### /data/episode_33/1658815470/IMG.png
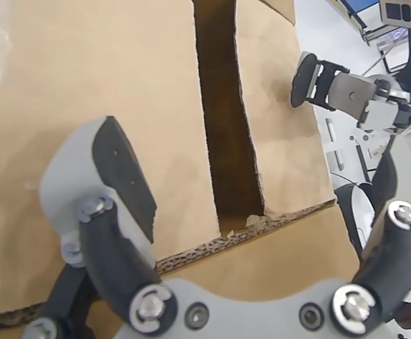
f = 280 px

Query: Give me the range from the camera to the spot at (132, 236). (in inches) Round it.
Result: The camera sees the spot at (132, 236) at a depth of 4in.
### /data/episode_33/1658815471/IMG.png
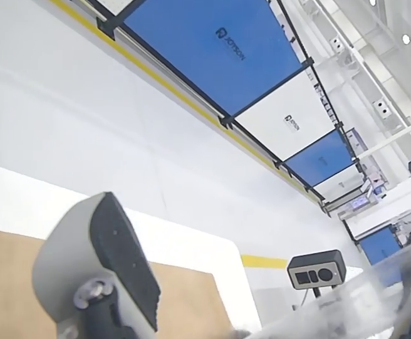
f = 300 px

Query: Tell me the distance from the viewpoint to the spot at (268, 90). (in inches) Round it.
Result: Along the camera's viewing axis, the spot at (268, 90) is 125in out.
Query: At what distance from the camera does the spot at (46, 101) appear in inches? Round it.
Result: In this image, the depth of the spot at (46, 101) is roughly 61in.
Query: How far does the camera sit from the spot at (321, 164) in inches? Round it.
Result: Looking through the camera, the spot at (321, 164) is about 184in away.
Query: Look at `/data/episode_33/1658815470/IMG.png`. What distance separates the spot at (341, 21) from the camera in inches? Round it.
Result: The spot at (341, 21) appears at a camera distance of 146in.
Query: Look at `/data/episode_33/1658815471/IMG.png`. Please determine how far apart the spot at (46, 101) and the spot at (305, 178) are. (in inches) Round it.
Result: From the spot at (46, 101) to the spot at (305, 178) it is 167in.
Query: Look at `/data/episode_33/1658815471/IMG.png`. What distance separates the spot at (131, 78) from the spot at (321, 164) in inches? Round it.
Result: The distance from the spot at (131, 78) to the spot at (321, 164) is 133in.
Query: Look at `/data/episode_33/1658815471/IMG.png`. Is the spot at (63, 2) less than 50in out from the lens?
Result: No
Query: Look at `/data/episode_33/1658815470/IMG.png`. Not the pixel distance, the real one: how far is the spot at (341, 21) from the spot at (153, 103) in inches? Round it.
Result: The spot at (341, 21) and the spot at (153, 103) are 185in apart.
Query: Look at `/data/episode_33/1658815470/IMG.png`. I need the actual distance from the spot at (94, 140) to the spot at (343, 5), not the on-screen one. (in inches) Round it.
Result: distance from the spot at (94, 140) to the spot at (343, 5) is roughly 208in
